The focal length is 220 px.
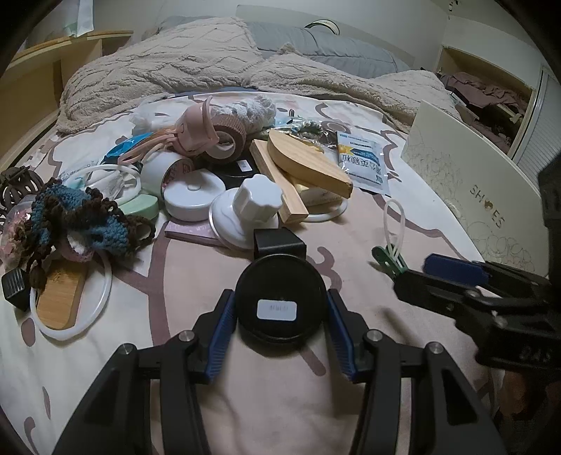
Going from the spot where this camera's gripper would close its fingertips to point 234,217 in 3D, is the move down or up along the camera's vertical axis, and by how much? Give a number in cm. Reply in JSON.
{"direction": "up", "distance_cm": 4.9}

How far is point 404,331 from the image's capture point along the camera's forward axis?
11.8 cm

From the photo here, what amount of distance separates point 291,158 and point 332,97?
390 mm

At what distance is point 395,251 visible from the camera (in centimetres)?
15.2

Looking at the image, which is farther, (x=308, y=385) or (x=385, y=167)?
(x=385, y=167)

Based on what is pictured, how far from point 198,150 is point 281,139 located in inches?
2.91

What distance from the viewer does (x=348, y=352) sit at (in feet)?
0.234

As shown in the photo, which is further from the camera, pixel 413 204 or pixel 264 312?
pixel 413 204

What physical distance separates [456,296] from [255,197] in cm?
12.5

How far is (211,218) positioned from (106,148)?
235 millimetres

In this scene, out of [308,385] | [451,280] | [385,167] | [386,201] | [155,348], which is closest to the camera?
[155,348]

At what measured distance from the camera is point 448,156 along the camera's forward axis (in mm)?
212

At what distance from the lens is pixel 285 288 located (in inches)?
4.23

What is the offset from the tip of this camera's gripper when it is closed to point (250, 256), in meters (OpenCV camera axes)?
(-0.019, -0.024, 0.016)

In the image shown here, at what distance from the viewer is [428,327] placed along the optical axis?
0.394ft

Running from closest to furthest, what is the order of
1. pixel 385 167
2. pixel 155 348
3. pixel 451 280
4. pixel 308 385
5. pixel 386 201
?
pixel 155 348
pixel 308 385
pixel 451 280
pixel 386 201
pixel 385 167

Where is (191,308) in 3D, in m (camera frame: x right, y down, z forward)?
(-0.051, 0.040, 0.115)

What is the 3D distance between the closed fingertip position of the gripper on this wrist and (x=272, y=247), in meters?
0.031

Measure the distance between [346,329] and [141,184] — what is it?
18.7 cm

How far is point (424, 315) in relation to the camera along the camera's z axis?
12.6cm

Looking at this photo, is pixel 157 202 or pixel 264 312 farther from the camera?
pixel 157 202

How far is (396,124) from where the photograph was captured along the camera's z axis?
417 mm

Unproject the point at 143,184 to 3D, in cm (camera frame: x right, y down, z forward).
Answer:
(-11.4, -4.7, 15.3)

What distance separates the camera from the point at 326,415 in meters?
0.083

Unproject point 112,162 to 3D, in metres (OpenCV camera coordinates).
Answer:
(-0.183, -0.085, 0.174)

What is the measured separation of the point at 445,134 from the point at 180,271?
35.1 cm

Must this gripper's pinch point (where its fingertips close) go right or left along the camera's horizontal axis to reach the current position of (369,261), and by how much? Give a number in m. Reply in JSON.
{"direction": "right", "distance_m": 0.070}
